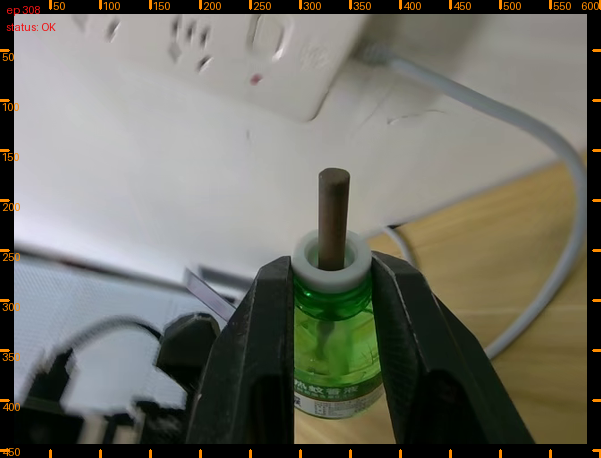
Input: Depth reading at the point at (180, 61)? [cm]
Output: Maybe 16.7 cm.
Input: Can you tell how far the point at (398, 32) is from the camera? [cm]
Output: 16.2 cm.
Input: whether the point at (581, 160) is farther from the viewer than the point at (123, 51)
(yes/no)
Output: yes
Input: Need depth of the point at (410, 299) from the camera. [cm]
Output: 7.2 cm.
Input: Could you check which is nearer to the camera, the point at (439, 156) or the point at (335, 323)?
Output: Closer: the point at (335, 323)
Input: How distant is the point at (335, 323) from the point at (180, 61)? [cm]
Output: Around 14.7 cm.
